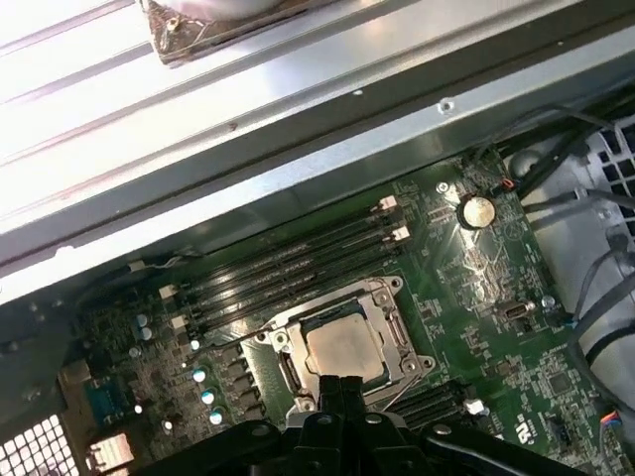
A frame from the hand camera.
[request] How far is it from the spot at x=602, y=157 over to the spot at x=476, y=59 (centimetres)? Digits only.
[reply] 20.6
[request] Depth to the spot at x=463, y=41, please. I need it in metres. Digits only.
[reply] 0.283
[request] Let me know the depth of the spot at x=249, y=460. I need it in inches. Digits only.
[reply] 4.1
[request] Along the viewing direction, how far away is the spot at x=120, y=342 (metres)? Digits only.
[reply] 0.259
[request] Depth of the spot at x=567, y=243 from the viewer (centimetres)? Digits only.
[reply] 26.9
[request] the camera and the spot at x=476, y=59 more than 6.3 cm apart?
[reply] yes
